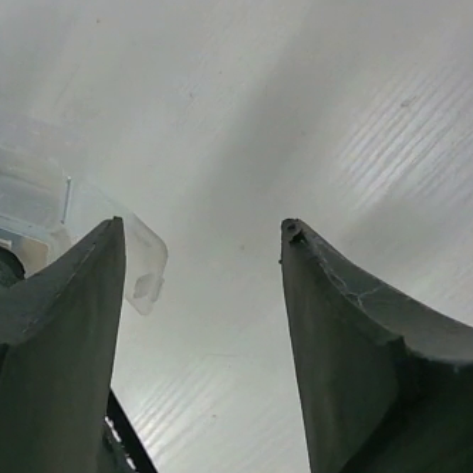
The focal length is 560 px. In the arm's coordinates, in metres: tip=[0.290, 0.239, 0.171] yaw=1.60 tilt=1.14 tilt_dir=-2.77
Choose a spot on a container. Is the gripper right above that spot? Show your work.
Container: at (13, 186)
Where the gripper would land: (393, 234)
Error right in the picture ≈ -0.057 m
Error up in the picture ≈ 0.014 m
Picture right, in the arm's axes = (cos(yaw), sin(yaw)) = (cos(1.60), sin(1.60)) = (-0.029, 1.000)
Picture up, in the arm's axes = (-sin(yaw), cos(yaw)) = (-1.000, -0.029)
Move = error right × picture right + error up × picture up = -0.057 × (-0.029, 1.000) + 0.014 × (-1.000, -0.029) = (-0.012, -0.057) m
New position = tip + move = (0.290, 0.239) + (-0.012, -0.057) = (0.278, 0.182) m
Length of the move = √((-0.012)² + (-0.057)²) = 0.058 m
Lined up (within 0.02 m)? 0.058 ≥ 0.02, so no
